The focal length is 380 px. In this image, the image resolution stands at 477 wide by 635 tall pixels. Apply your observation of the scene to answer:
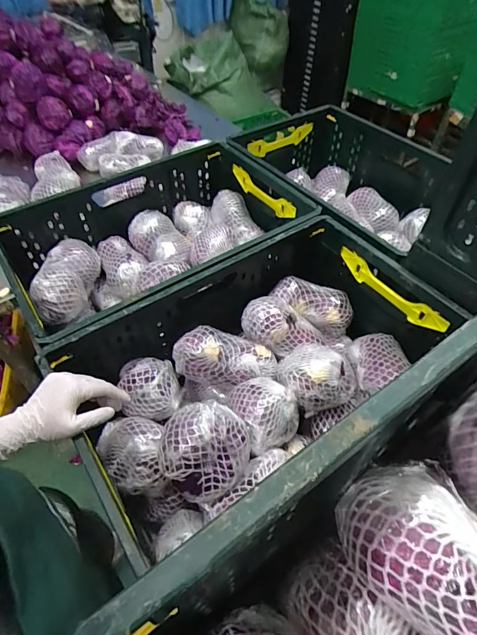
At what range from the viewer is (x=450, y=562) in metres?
0.251

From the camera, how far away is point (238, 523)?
0.153 m

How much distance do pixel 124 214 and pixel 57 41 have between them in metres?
1.022

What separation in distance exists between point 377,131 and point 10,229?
0.992 metres

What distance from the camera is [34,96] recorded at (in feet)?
4.258

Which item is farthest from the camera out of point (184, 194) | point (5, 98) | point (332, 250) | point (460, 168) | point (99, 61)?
point (99, 61)

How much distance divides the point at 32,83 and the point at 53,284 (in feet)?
3.066

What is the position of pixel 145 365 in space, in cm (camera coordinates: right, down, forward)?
(-16.0, 8.3, 65.8)

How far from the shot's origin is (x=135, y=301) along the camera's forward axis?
2.035ft

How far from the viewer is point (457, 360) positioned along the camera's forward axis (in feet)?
0.661

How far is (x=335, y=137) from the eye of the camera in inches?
48.40

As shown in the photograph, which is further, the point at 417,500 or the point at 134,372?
the point at 134,372

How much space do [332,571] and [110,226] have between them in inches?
33.81

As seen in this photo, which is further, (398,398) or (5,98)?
(5,98)

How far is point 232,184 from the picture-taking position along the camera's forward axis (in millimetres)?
1024

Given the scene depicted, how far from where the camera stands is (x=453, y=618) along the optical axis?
0.248m

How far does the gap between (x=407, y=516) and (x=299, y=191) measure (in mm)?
700

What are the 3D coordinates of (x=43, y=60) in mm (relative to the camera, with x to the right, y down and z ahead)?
(-748, -989, 1464)

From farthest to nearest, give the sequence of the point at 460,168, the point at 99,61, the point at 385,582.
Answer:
the point at 99,61, the point at 460,168, the point at 385,582

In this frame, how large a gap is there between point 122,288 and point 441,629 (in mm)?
782

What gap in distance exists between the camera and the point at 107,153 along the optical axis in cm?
131.3

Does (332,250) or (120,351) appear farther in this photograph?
(332,250)

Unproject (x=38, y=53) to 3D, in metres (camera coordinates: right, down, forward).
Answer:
(-0.767, -1.014, 1.461)
